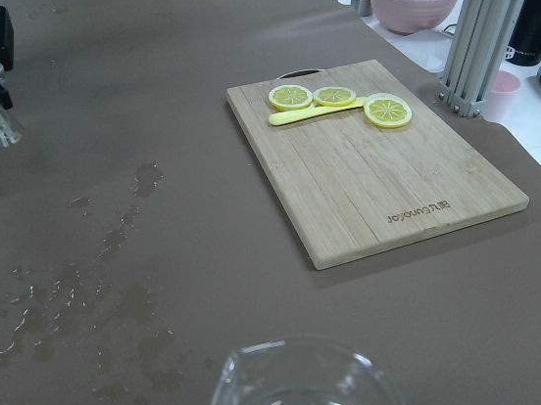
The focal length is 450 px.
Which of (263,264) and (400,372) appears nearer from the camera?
(400,372)

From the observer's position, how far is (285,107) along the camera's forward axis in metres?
0.59

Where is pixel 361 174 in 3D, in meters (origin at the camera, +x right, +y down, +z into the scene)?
(0.100, -0.031, 0.504)

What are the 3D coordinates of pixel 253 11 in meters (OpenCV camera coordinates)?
(-0.033, -0.373, 0.884)

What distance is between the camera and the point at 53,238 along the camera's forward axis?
0.47 m

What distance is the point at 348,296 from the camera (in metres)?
0.41

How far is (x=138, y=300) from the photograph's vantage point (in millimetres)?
410

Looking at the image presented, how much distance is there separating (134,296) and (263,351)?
0.13 m

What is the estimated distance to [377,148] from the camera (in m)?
0.54

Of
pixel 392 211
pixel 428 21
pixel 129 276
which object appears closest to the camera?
pixel 129 276

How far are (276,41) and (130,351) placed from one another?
0.59 metres

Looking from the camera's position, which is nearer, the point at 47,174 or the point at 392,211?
the point at 392,211

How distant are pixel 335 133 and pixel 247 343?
290 mm

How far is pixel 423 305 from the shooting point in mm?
402

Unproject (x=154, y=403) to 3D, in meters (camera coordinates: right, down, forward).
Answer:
(-0.089, 0.154, 0.343)

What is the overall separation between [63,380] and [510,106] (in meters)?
0.71

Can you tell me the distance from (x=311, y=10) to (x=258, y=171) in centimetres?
48.9

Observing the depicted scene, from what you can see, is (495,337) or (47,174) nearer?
(495,337)

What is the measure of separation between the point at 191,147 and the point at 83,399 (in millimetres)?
322

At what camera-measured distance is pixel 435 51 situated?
0.89m

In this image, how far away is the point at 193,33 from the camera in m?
0.82

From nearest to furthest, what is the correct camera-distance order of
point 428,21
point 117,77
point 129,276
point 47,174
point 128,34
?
point 129,276
point 47,174
point 117,77
point 128,34
point 428,21

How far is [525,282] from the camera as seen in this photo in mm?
419
